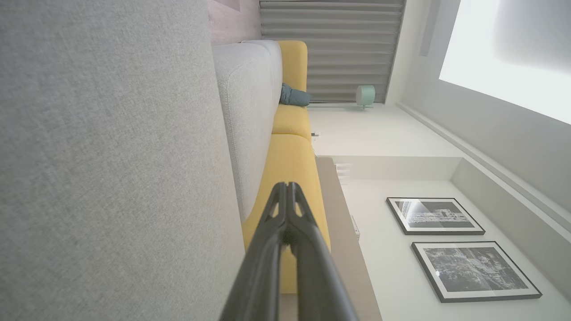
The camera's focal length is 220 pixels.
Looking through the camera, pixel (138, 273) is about 0.177m away.
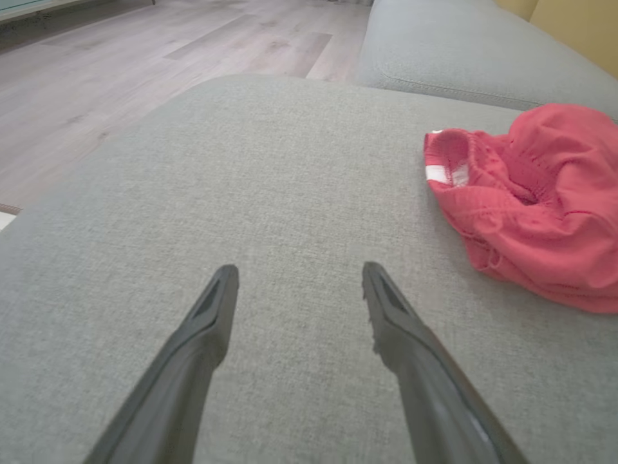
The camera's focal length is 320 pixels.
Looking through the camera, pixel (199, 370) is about 0.070m away.
